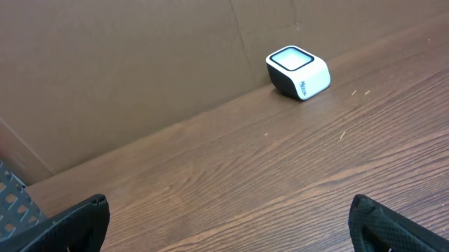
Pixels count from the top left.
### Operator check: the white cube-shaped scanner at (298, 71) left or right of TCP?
Right, no doubt.

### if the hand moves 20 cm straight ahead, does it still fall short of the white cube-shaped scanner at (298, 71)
yes

